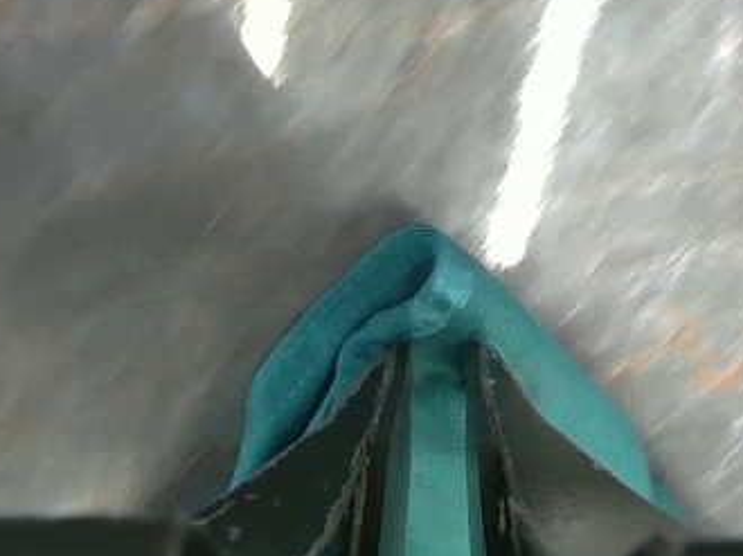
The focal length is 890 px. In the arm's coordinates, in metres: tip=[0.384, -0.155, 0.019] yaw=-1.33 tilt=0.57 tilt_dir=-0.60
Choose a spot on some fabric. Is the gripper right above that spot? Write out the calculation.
Fabric: pixel (415, 289)
Going straight down, the gripper lands at: (434, 366)
Offset right in the image ~ -0.002 m
Offset up in the image ~ 0.016 m
Image right, in the arm's axes = (cos(yaw), sin(yaw)) = (cos(-1.33), sin(-1.33)) = (0.238, -0.971)
Image up, in the arm's axes = (-sin(yaw), cos(yaw)) = (0.971, 0.238)
Move = offset right * image right + offset up * image up = -0.002 * (0.238, -0.971) + 0.016 * (0.971, 0.238) = (0.015, 0.006) m
Goal = tip + move = (0.384, -0.155) + (0.015, 0.006) = (0.399, -0.149) m
Length of the move = sqrt(0.015**2 + 0.006**2) = 0.016 m
Lined up (within 0.02 m)? 0.016 < 0.02, so yes
